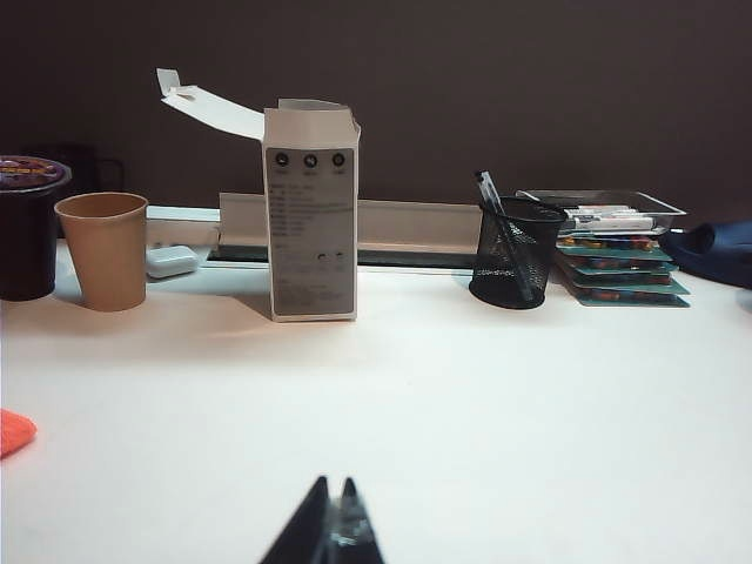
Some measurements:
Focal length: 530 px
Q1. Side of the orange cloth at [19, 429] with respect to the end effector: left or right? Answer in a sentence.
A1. Relative to my fingers, the orange cloth is on my left.

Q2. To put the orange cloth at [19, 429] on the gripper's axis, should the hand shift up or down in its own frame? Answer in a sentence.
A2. To aim directly at the orange cloth at [19, 429], the end effector must shift, in its own frame, down.

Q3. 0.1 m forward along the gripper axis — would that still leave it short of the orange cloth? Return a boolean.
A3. True

